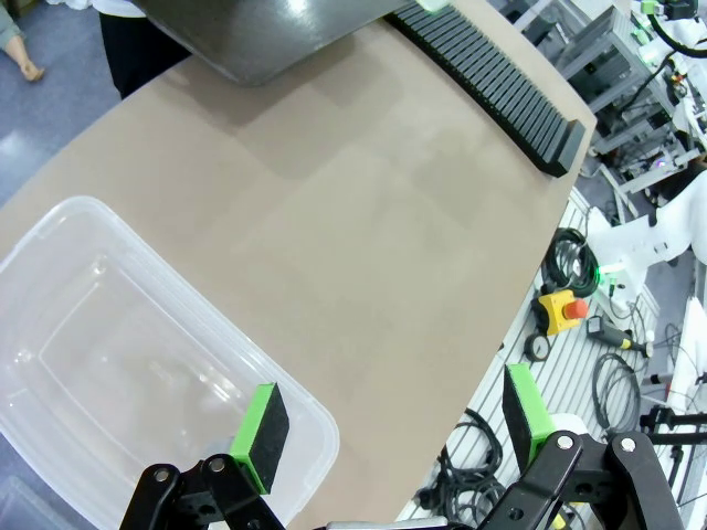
**Question:** Depth of the surface at (436, 155) from the viewer?
**Answer:** roughly 584 millimetres

**Question:** camera to the surface at (521, 81) distance pls
**Answer:** roughly 702 millimetres

**Question:** Pick the nearer of the surface at (160, 166) and the surface at (682, 181).
**Answer:** the surface at (160, 166)

**Question:** the depth at the surface at (294, 331)?
**Answer:** roughly 438 millimetres

**Question:** distance the surface at (436, 155) and the surface at (294, 331)
**Answer:** roughly 342 millimetres

